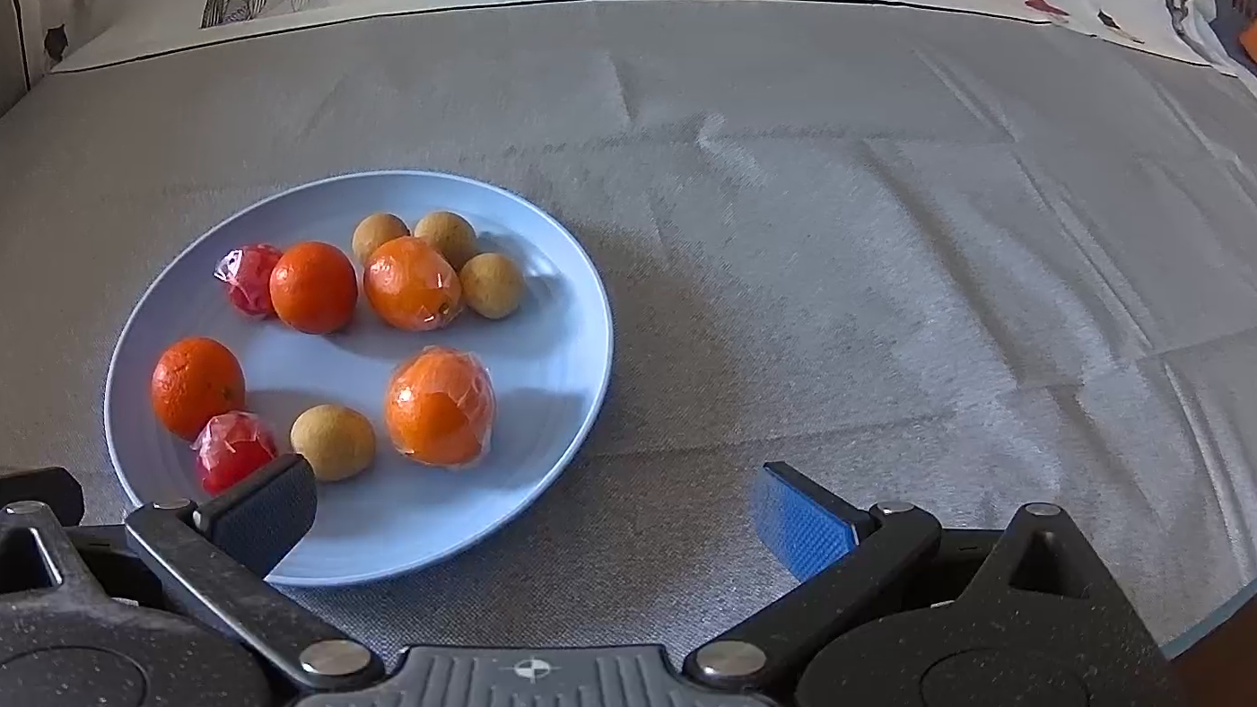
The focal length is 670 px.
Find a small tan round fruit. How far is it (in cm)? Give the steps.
Pixel: (334, 439)
Endpoints: (316, 407), (351, 476)
Apparent span = sqrt((351 - 316)**2 + (476 - 407)**2) = 77 px
Real span ~ 2.6 cm
Distance = focal length * real span / apparent span = 670 * 2.6 / 77 = 22.6 cm
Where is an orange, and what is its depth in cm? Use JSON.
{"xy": [199, 382], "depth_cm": 21.7}
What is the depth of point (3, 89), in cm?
41.2
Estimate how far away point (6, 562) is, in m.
0.067
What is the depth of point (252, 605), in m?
0.066
